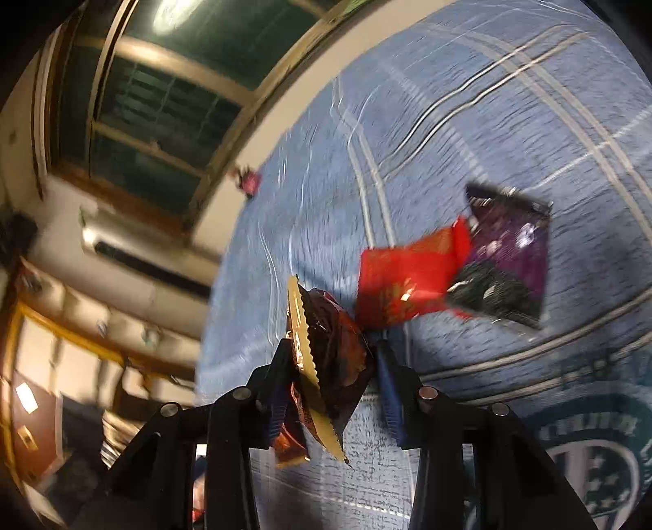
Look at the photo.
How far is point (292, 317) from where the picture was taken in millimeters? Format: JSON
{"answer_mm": 109}
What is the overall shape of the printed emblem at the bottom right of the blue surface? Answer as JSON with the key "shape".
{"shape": "round"}
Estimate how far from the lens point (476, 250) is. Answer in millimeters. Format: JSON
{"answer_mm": 93}
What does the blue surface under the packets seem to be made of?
It seems to be made of fabric, with a denim-like look.
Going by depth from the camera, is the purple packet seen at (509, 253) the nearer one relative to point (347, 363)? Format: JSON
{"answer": true}
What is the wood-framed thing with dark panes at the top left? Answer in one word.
window
